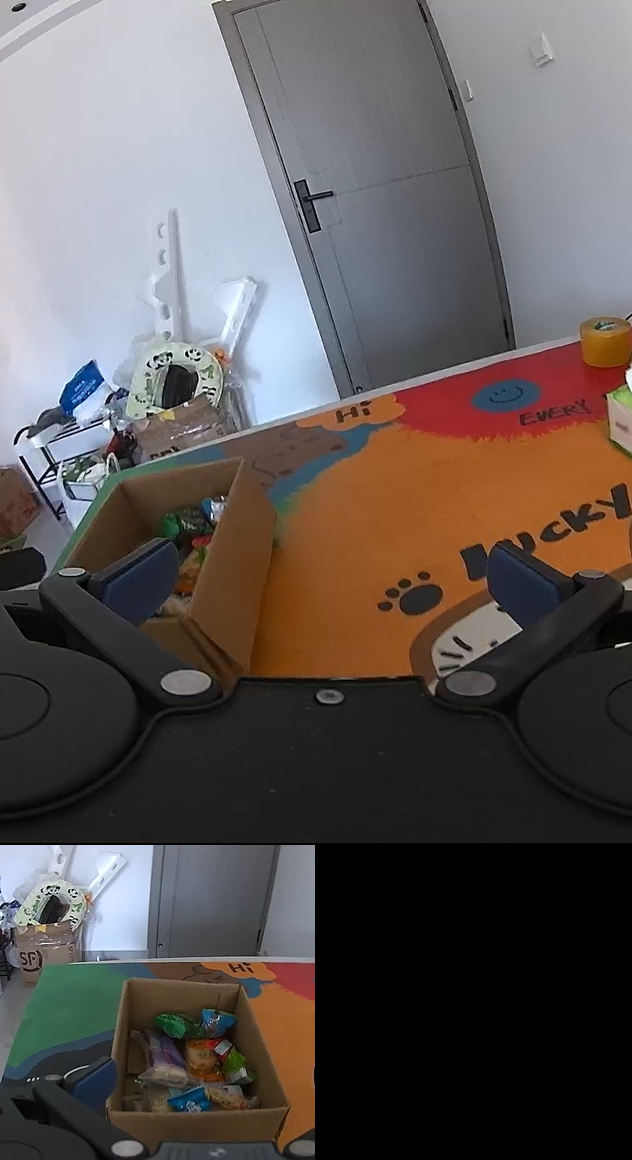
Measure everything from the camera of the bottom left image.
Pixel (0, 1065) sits 1.32 m from the camera.
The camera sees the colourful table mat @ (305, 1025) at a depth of 0.48 m.
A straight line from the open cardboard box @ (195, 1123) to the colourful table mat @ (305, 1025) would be 0.34 m long.
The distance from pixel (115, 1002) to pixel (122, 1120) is 0.32 m.
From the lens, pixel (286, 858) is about 1.71 m away.
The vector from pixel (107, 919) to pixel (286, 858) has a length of 1.26 m.
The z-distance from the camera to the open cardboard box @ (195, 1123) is 0.23 m.
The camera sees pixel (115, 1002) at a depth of 0.53 m.
